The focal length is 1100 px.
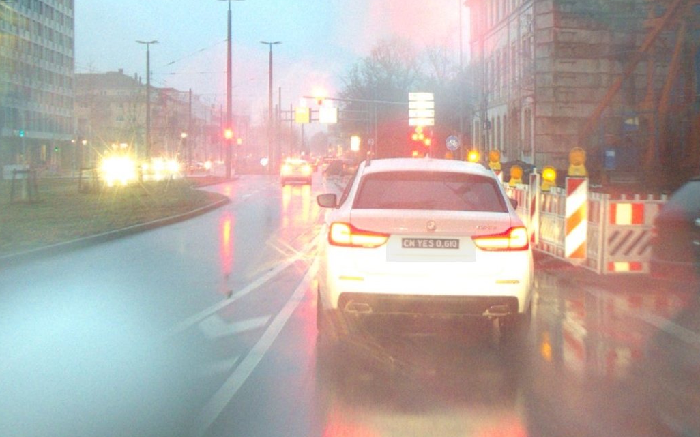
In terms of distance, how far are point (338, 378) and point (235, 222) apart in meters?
1.32

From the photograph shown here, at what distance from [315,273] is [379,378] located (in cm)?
88

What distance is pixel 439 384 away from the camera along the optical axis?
823 cm

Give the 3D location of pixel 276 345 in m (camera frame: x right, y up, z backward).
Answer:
(-0.53, -0.88, -8.15)

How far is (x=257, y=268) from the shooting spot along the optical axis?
8264 mm

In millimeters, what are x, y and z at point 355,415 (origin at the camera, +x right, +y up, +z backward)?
(40, -1372, -8159)

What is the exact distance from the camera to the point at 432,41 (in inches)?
2983

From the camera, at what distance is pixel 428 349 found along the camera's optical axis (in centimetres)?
832

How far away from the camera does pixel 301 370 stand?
320 inches

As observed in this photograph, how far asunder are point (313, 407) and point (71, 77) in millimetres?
6652

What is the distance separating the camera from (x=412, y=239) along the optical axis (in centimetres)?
825

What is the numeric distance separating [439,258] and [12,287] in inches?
267

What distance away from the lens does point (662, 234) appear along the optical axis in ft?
37.2

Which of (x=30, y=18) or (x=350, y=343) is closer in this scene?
(x=350, y=343)

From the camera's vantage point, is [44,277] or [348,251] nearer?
[348,251]

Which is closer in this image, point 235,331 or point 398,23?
point 235,331

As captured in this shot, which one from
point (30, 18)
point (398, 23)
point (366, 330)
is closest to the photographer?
point (366, 330)

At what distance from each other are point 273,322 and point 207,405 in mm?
1220

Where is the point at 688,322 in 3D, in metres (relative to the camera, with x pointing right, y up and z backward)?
(4.30, -1.27, -13.89)

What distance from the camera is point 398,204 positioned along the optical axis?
8.28 meters

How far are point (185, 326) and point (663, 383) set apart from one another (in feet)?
22.4

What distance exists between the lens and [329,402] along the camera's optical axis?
824cm

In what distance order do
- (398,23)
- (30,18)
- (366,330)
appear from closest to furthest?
1. (366,330)
2. (30,18)
3. (398,23)
